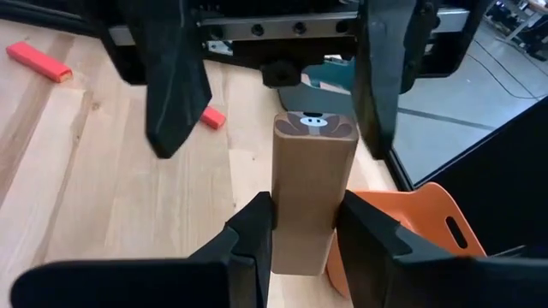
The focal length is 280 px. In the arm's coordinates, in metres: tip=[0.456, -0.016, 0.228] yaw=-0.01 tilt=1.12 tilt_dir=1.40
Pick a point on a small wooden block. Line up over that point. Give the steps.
Small wooden block: pixel (317, 137)
Going straight down, the gripper lands at: (302, 202)
Error right in the image ≈ -0.009 m, after correcting for the viewing angle (in raw pixels, the point is right of the landing spot)
Error up in the image ≈ 0.001 m
Image right, in the arm's axes = (cos(yaw), sin(yaw)) = (cos(-0.01), sin(-0.01)) = (1.000, -0.010)
Image up, in the arm's axes = (-sin(yaw), cos(yaw)) = (0.010, 1.000)
Move = error right × image right + error up × image up = -0.009 × (1.000, -0.010) + 0.001 × (0.010, 1.000) = (-0.009, 0.001) m
New position = tip + move = (0.456, -0.016) + (-0.009, 0.001) = (0.447, -0.015) m
Length of the move = √((-0.009)² + 0.001²) = 0.009 m
Lined up already (within 0.02 m)? 0.009 < 0.02, so yes
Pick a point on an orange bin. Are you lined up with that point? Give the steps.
Orange bin: pixel (425, 210)
Going straight down, the gripper lands at: (302, 202)
Error right in the image ≈ 0.292 m
Error up in the image ≈ 0.162 m, after correcting for the viewing angle (in raw pixels, the point is below the landing spot)
Image right, in the arm's axes = (cos(yaw), sin(yaw)) = (cos(-0.01), sin(-0.01)) = (1.000, -0.010)
Image up, in the arm's axes = (-sin(yaw), cos(yaw)) = (0.010, 1.000)
Move = error right × image right + error up × image up = 0.292 × (1.000, -0.010) + 0.162 × (0.010, 1.000) = (0.294, 0.159) m
New position = tip + move = (0.456, -0.016) + (0.294, 0.159) = (0.750, 0.143) m
Length of the move = √(0.294² + 0.159²) = 0.334 m
Lined up (within 0.02 m)? 0.334 ≥ 0.02, so no
